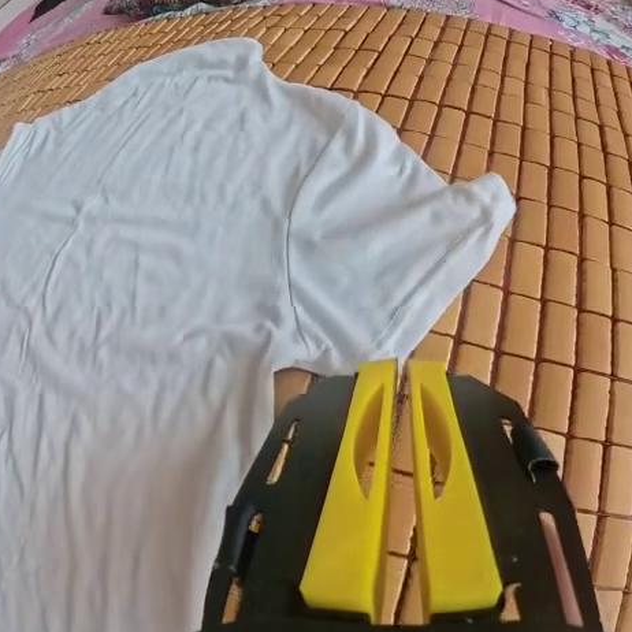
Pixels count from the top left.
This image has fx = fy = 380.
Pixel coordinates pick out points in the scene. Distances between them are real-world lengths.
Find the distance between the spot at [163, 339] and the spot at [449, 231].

The spot at [163, 339] and the spot at [449, 231] sit about 19.1 centimeters from each other.

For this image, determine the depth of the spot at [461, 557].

The spot at [461, 557] lies at roughly 5.5 centimeters from the camera.

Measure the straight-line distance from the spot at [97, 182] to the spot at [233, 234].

Straight-line distance, the spot at [97, 182] to the spot at [233, 234]: 16.7 centimeters.

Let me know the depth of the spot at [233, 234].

From the viewpoint of this photo, the spot at [233, 234] is 26.3 centimeters away.

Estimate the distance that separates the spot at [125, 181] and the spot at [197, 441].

Taking depth into account, the spot at [125, 181] and the spot at [197, 441] are 23.5 centimeters apart.

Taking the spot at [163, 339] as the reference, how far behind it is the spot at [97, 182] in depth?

The offset in depth of the spot at [97, 182] relative to the spot at [163, 339] is 7.7 centimeters.

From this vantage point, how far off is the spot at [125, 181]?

The range from the camera to the spot at [125, 181] is 31.1 centimeters.

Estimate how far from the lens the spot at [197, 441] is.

In camera coordinates, the spot at [197, 441] has a depth of 20.7 centimeters.

